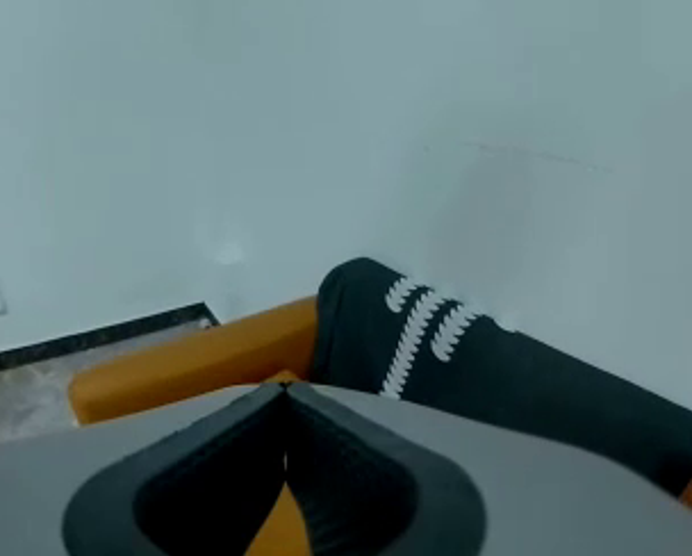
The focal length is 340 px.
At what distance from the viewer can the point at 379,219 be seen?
0.735 metres

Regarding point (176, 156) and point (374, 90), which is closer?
point (374, 90)

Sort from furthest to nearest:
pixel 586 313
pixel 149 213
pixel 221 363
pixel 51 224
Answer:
pixel 149 213, pixel 51 224, pixel 221 363, pixel 586 313

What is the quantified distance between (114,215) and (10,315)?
554mm

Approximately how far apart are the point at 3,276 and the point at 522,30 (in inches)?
61.12

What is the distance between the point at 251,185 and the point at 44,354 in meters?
1.050

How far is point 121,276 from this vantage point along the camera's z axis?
112.2 cm

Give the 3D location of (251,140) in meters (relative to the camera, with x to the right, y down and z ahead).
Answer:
(-0.284, -0.419, 0.962)

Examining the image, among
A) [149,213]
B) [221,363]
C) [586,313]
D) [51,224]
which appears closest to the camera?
[586,313]

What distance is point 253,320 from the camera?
0.740m

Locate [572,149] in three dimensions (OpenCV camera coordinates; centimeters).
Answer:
(33.1, -16.8, 44.0)

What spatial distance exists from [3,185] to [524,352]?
4.683 feet

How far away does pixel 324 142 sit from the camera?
77.4 cm

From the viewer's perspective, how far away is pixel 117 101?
874 mm

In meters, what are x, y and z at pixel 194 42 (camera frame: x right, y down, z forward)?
(-0.522, -0.833, 0.955)

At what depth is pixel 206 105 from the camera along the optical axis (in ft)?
3.560

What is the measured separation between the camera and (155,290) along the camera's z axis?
49.34 inches

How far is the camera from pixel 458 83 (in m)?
0.521

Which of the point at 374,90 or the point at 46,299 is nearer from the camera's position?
the point at 374,90

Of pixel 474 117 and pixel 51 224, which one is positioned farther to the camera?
pixel 51 224

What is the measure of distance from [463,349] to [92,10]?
1375 millimetres

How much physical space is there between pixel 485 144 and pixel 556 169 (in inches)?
4.69

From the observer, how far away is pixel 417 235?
67.8 centimetres
